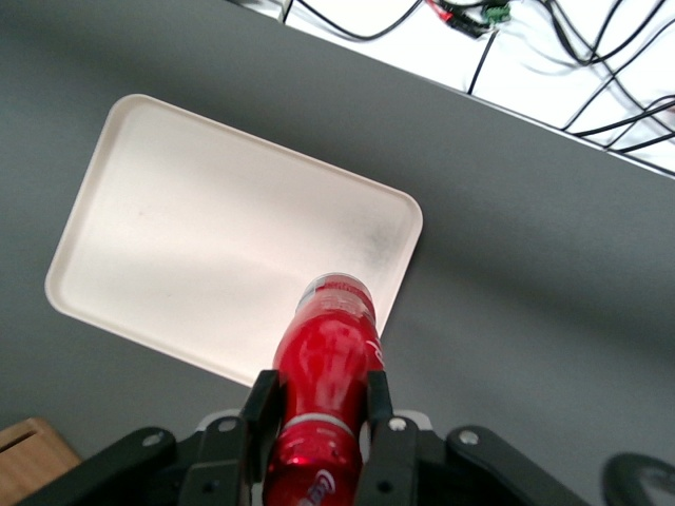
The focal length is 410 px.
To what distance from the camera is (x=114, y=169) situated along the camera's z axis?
18.68 inches

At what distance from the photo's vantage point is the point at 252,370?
1.535 feet

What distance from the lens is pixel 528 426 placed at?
0.469 m

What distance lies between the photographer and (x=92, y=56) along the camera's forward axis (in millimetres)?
475

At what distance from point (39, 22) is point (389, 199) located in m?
0.463

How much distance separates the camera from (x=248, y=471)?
102mm

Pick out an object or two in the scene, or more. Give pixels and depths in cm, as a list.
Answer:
- tray (159, 211): 47.4 cm
- bottle (328, 363): 14.7 cm

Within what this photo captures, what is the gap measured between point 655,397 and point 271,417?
0.526 metres

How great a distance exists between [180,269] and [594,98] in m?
0.527

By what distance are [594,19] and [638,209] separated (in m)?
0.231

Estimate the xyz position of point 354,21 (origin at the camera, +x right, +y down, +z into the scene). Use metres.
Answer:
(0.014, -0.277, 0.482)

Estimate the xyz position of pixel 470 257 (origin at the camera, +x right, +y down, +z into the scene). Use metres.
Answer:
(0.148, 0.005, 0.471)

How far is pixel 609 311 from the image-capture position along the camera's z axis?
470 mm

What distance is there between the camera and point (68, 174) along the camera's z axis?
1.557 ft

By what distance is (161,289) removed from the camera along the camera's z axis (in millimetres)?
472
